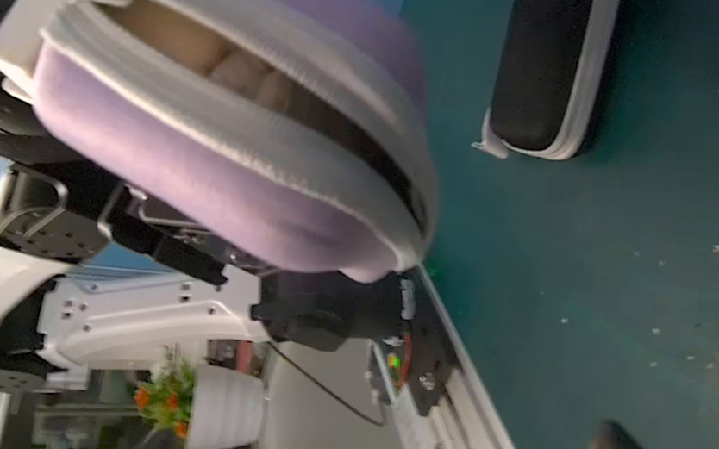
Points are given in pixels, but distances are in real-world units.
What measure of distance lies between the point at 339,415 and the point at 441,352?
0.873ft

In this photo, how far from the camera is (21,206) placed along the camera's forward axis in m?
0.351

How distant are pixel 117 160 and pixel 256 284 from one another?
380 mm

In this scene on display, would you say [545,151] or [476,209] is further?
[476,209]

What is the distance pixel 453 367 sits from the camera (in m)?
0.508

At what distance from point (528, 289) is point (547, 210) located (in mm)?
56

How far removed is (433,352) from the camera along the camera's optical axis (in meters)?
0.527

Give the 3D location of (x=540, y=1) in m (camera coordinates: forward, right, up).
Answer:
(0.374, 0.122, 0.141)

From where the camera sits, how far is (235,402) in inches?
41.40

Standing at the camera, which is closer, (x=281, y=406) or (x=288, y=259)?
(x=288, y=259)

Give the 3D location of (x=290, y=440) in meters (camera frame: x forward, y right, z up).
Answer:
(0.908, -0.102, -0.292)

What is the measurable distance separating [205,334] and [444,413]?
0.745ft

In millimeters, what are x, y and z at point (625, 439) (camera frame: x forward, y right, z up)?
(93, 41, -30)

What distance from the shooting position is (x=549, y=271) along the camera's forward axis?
40.3cm

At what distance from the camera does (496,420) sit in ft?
1.472

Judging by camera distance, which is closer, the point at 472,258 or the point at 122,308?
the point at 472,258

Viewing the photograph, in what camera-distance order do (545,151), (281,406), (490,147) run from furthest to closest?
(281,406), (490,147), (545,151)

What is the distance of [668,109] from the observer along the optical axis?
321 mm

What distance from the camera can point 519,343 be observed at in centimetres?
42.8

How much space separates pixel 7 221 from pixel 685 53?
0.415m

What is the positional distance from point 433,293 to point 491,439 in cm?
13.6

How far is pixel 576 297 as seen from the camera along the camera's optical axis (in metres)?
0.378

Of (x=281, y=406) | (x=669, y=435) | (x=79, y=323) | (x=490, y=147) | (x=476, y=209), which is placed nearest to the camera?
(x=669, y=435)
